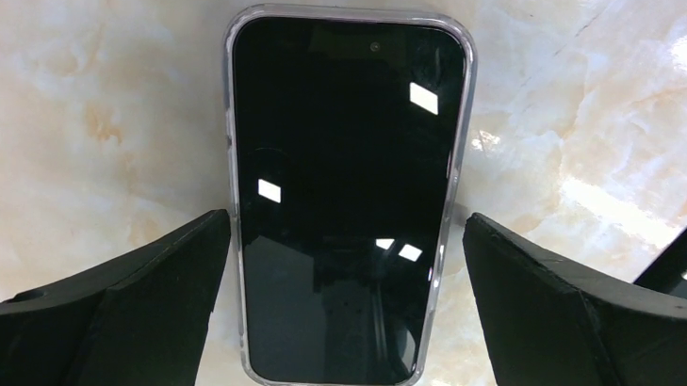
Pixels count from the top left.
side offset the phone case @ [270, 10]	left by 0.9 in
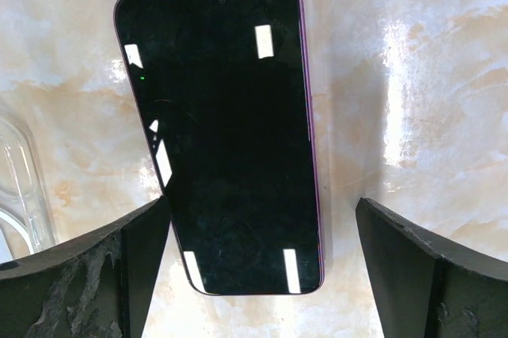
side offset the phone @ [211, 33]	left by 0.7 in
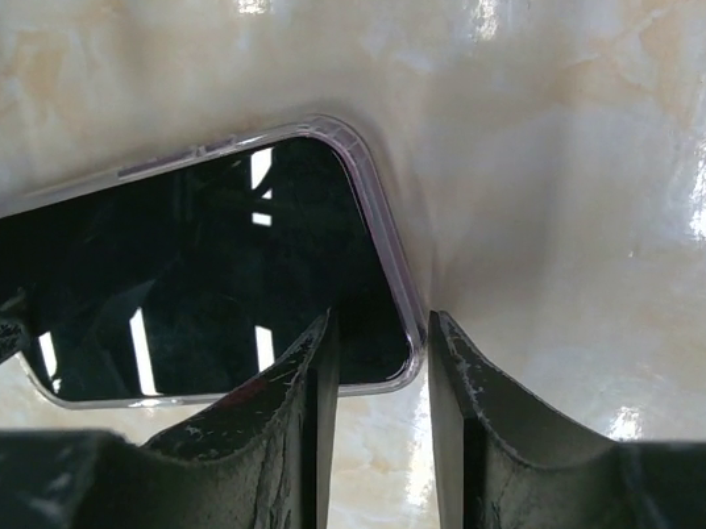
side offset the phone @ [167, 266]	left by 2.4 in
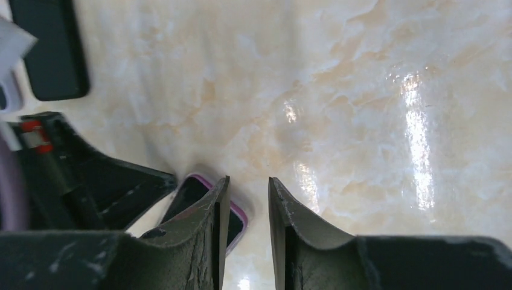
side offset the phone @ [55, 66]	left by 8.0 in
